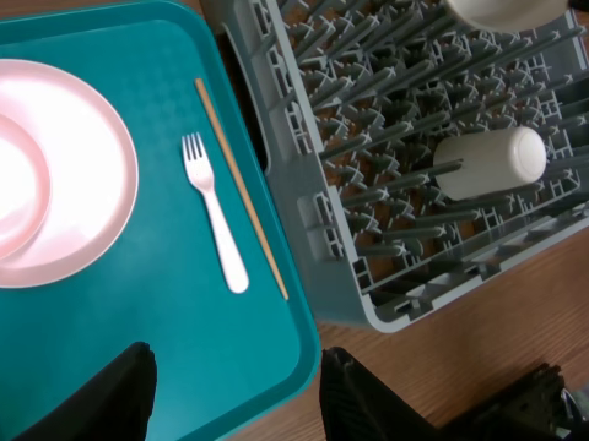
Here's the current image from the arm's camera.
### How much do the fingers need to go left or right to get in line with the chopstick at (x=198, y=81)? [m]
0.041 m to the left

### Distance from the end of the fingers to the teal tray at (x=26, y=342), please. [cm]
29.9 cm

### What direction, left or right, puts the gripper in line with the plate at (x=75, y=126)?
left

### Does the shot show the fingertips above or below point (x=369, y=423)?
above

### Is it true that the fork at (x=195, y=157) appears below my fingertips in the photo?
no

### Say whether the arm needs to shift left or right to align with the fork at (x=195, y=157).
left

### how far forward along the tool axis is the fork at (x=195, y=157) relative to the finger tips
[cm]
30.4 cm

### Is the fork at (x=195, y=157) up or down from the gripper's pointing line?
down

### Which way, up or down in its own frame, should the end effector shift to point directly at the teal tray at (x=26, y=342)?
down

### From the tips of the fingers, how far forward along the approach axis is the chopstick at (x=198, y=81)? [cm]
34.7 cm

